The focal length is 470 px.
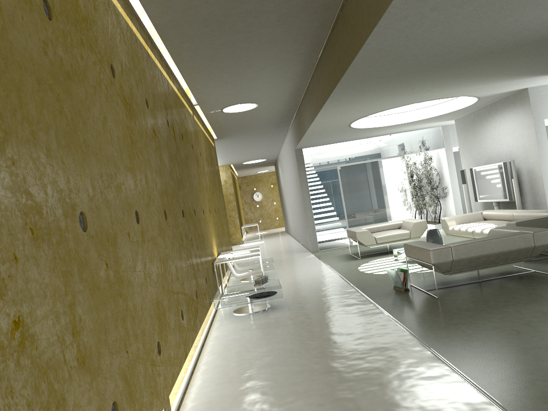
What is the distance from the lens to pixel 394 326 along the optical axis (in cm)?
470

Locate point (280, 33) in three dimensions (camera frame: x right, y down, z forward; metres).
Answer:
(0.08, -1.97, 5.42)

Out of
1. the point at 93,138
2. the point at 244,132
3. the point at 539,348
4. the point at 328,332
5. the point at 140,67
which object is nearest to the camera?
the point at 93,138

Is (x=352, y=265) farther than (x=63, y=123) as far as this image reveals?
Yes

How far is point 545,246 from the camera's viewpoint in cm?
554

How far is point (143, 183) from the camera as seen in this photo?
3.56 metres

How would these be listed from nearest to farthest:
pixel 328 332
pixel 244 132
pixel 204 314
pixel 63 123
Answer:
pixel 63 123, pixel 328 332, pixel 204 314, pixel 244 132

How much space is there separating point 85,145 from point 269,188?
2498cm

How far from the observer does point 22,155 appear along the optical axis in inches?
67.6

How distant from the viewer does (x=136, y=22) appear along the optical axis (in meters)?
4.35

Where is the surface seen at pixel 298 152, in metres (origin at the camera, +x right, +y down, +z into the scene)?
(0.64, -1.37, 12.30)

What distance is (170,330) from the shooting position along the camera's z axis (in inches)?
143

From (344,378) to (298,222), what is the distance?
37.4ft

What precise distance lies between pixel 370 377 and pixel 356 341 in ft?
2.96

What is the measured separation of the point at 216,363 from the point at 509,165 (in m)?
7.63

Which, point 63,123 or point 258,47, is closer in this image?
point 63,123

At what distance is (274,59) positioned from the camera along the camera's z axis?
6.36m

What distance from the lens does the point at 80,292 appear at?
2.04 metres

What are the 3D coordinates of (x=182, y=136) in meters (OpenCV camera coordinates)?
(-1.20, -0.91, 6.25)

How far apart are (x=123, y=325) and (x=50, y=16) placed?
1.59 metres

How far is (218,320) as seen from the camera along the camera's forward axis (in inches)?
245

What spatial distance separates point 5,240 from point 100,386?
90cm

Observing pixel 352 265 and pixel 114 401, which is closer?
pixel 114 401
